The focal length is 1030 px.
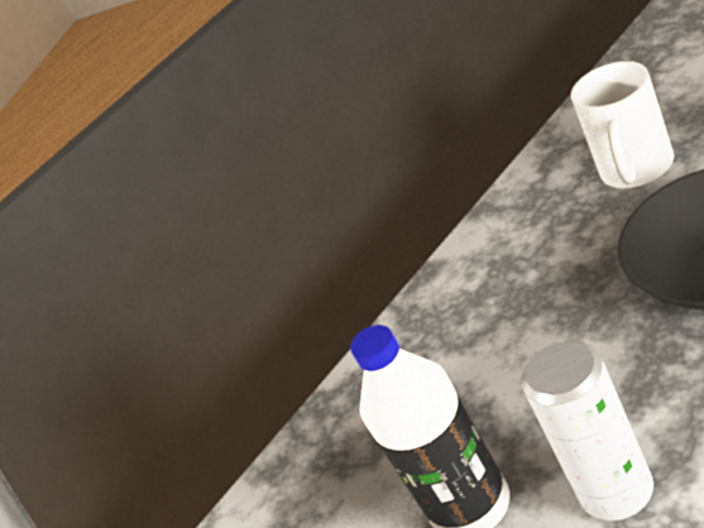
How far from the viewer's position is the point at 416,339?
944 millimetres

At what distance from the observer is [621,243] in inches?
33.86

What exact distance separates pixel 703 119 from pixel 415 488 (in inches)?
19.68

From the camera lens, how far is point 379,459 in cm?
85.4

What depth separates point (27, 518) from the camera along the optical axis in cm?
71.0

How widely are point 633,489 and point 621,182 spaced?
0.364m

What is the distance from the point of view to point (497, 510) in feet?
2.473

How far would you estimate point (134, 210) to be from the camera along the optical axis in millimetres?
1043

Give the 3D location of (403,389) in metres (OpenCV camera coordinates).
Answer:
(0.034, 0.083, 0.681)

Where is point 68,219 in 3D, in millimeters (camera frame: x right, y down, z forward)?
(-273, -43, 995)

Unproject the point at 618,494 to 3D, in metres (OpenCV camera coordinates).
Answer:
(0.179, 0.155, 0.694)

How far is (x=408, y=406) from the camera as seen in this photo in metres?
0.682

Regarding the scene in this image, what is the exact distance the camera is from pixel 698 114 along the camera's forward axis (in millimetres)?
1010

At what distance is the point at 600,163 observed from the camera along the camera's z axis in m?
0.974
